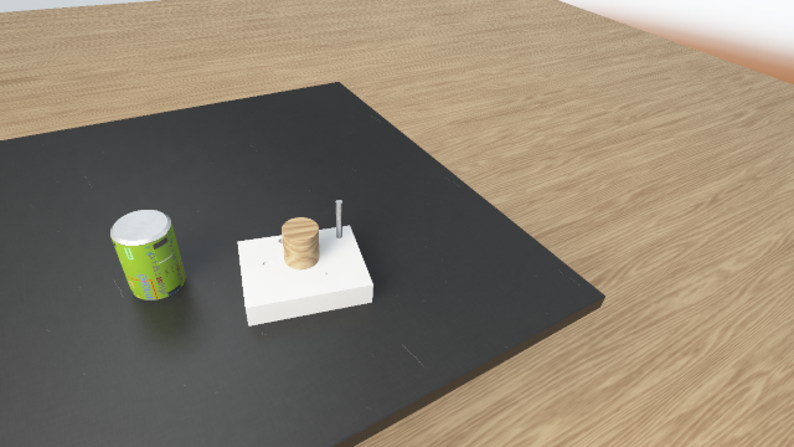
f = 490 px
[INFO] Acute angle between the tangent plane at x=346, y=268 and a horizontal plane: 0°
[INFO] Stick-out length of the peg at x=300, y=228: 5.6 cm
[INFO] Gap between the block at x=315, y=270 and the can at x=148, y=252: 7.9 cm
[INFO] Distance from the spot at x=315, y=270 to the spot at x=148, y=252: 22.0 cm
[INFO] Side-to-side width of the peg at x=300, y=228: 5.1 cm
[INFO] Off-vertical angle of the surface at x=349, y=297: 0°
